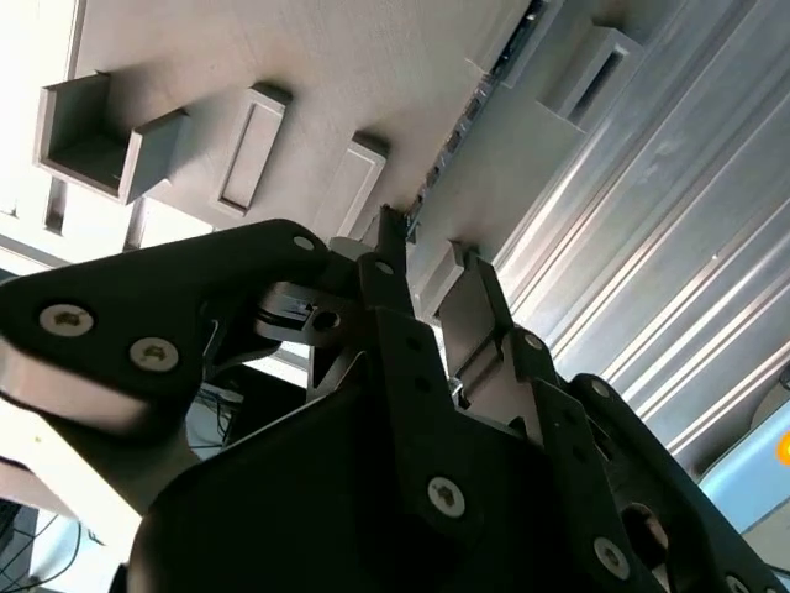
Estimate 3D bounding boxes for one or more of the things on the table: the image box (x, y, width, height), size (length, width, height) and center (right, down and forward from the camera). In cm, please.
- gray rectangular metal block: [541, 26, 101, 105]; [3.4, 2.0, 2.7]; [7.7, -8.8, 19.4] cm
- gray rectangular metal block: [35, 74, 151, 131]; [4.2, 3.6, 3.6]; [-11.6, -6.6, 20.0] cm

